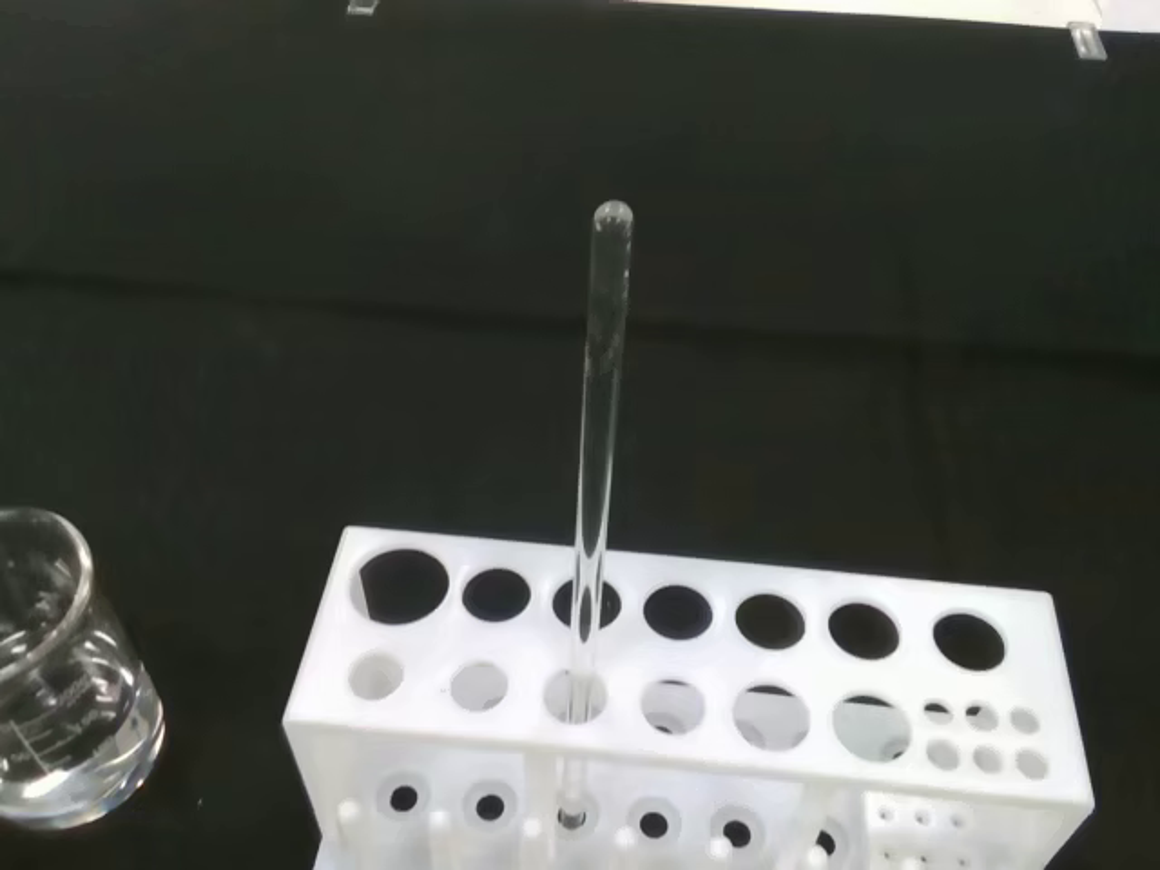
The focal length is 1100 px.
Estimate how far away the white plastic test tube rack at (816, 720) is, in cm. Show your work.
Actual size ≈ 22.6 cm
Edge pixels: (290, 698), (1070, 698)
Size in the image = 1070 - 290 = 780 px
Depth = focal length · actual size / size in the image = 1100 · 22.6 / 780 = 31.9 cm
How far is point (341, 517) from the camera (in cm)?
47.4
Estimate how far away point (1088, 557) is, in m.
0.469
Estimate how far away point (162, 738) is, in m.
0.404
